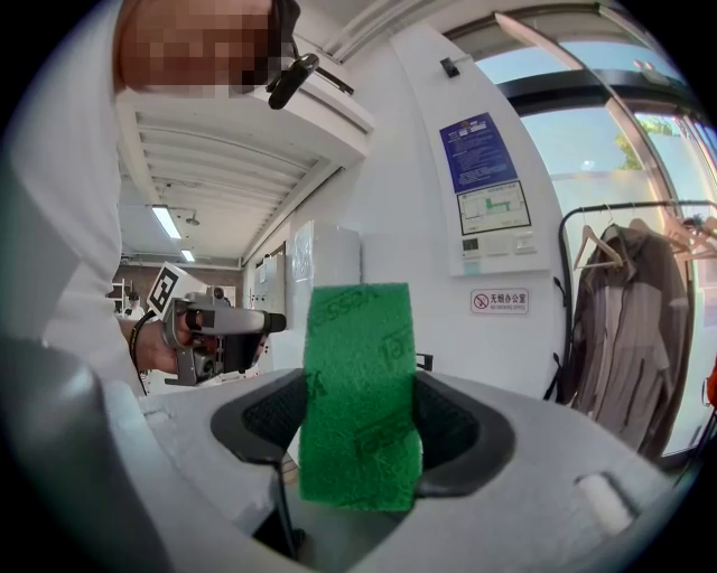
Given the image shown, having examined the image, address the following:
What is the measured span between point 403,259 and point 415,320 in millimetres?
362

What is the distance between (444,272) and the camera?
804 mm

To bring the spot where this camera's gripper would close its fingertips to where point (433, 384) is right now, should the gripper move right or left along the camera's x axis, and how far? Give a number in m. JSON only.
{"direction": "right", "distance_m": 0.042}

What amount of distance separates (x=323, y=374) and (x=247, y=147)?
2084mm

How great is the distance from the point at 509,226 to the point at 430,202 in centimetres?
43.7

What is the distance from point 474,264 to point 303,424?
0.809 m

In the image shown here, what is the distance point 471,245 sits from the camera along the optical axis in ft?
2.197

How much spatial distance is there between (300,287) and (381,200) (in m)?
0.797

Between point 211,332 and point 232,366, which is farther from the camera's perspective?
point 232,366

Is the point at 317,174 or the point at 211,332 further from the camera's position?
the point at 317,174

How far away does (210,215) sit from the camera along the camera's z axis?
227.0 cm

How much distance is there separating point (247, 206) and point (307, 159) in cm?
145.8

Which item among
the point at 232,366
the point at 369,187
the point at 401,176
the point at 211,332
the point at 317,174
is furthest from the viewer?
the point at 317,174

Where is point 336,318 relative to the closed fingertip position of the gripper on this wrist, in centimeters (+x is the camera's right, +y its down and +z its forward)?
(-0.8, -3.2, -0.2)

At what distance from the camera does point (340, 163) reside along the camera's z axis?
4.250 ft

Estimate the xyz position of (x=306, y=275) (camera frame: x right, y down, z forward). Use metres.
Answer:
(-0.313, -0.059, 0.962)

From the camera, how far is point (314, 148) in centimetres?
109.1

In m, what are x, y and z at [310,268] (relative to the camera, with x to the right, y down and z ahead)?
(-0.274, -0.100, 0.921)

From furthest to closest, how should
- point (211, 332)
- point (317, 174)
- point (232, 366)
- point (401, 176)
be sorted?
point (317, 174) → point (401, 176) → point (232, 366) → point (211, 332)

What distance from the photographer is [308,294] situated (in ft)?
3.087

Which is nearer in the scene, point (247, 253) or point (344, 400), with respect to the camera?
point (344, 400)

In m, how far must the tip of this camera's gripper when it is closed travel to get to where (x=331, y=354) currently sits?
0.019

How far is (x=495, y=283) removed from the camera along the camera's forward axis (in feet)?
2.060

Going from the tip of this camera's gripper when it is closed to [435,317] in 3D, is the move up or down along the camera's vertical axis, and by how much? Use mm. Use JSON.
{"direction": "down", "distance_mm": 110}

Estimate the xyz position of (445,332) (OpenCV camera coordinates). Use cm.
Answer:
(43.0, 23.8, 78.5)

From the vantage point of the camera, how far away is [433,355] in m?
0.744

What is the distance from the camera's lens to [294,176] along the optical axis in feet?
5.819
